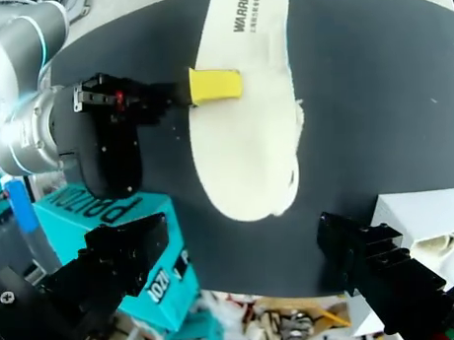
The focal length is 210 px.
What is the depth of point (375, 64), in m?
0.268
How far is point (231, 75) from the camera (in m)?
0.149
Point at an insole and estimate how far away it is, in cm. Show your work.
Location: (246, 80)
Edges: (190, 88), (293, 88)
Apparent size = 293 − 190 = 103 px
True size ≈ 7.4 cm
Distance from the camera = focal length × true size ÷ apparent size = 210 × 7.4 ÷ 103 = 15.1 cm
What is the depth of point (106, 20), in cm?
107.5
